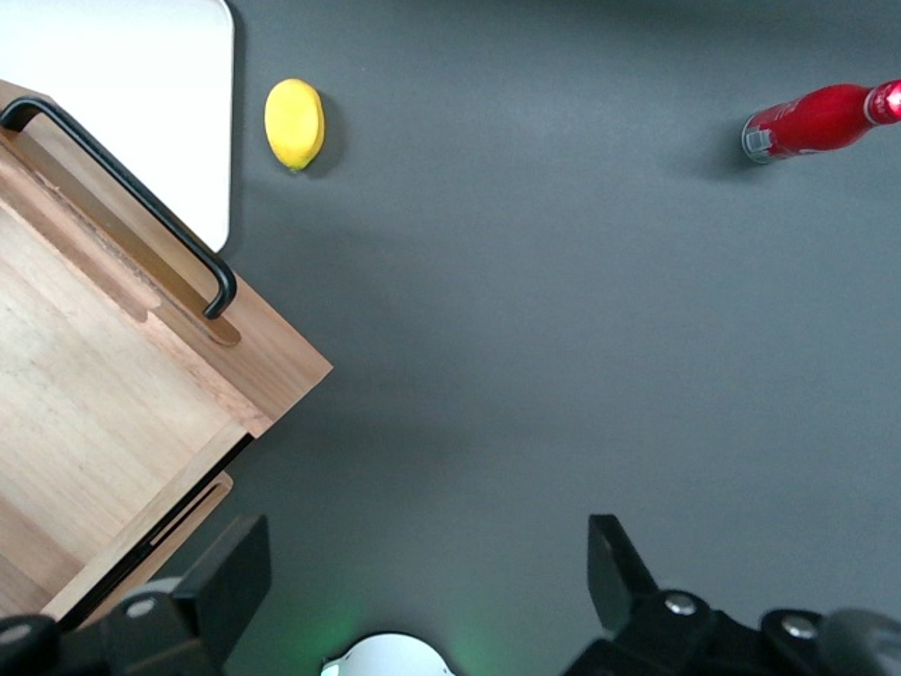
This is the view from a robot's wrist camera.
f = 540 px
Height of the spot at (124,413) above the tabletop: 25.1 centimeters.
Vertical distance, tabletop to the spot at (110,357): 24.9 centimeters.
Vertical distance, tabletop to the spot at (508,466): 0.0 centimeters.
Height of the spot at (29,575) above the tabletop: 25.5 centimeters.
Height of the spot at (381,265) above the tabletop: 0.0 centimeters.
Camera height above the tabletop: 59.3 centimeters.
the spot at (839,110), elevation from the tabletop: 14.7 centimeters.
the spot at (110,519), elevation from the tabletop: 25.4 centimeters.
